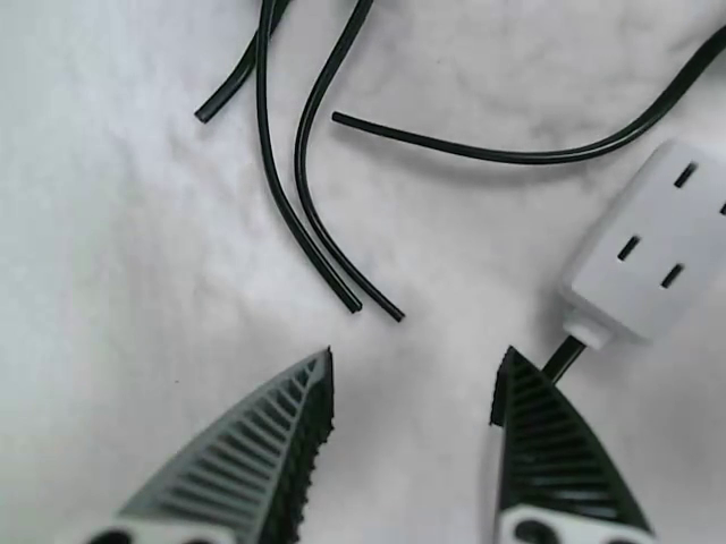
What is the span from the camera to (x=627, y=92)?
0.149 m

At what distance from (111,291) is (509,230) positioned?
0.141m

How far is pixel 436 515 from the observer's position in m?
0.152

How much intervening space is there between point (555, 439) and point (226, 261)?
0.121 meters

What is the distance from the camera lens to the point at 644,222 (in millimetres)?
127

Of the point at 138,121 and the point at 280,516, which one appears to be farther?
the point at 138,121

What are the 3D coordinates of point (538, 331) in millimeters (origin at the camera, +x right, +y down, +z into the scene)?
(51, 17, 150)

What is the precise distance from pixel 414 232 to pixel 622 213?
59 mm

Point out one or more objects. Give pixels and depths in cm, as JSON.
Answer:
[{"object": "white outlet block", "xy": [659, 245], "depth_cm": 12.5}]

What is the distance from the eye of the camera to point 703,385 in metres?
0.138

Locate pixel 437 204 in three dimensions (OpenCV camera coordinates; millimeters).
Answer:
(23, -21, 160)

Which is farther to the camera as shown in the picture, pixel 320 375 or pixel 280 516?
pixel 320 375

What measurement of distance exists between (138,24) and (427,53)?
112mm

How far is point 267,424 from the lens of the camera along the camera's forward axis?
0.324 ft

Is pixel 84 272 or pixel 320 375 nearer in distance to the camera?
pixel 320 375

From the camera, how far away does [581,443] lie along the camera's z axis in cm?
9.6

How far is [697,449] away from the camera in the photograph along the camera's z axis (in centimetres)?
13.7

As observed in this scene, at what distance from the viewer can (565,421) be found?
102 mm
